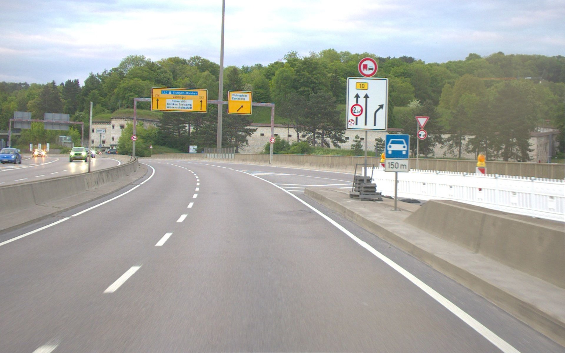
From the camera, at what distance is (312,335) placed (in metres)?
8.86

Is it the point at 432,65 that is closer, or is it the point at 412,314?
the point at 412,314

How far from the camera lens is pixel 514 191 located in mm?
26711

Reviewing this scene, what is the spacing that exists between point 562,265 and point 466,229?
5014 millimetres

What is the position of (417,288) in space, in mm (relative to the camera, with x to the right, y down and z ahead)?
(1638, 1371, 12086)

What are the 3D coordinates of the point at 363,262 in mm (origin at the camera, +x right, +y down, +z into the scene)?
(1232, 1322, 14924)

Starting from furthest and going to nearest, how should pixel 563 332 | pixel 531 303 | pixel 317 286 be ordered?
1. pixel 317 286
2. pixel 531 303
3. pixel 563 332

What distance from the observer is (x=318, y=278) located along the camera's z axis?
511 inches

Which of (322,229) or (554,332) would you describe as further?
(322,229)

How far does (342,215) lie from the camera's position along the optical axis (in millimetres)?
26531

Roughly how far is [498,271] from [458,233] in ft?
13.6

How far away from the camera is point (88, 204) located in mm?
30141

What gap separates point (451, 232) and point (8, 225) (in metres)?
9.28

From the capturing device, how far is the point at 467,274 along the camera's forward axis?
12437 mm

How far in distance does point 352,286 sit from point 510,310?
2.41 m

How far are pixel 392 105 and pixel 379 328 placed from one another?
2164cm

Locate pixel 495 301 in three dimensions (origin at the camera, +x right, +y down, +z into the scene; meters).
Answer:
(2.31, 1.37, 10.84)

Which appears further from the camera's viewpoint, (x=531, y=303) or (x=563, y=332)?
(x=531, y=303)

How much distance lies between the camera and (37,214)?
23699 millimetres

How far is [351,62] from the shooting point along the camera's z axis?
1197 inches

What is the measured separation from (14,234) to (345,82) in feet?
44.2

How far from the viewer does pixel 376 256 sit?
52.4 feet

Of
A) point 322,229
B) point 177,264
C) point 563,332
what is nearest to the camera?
point 563,332
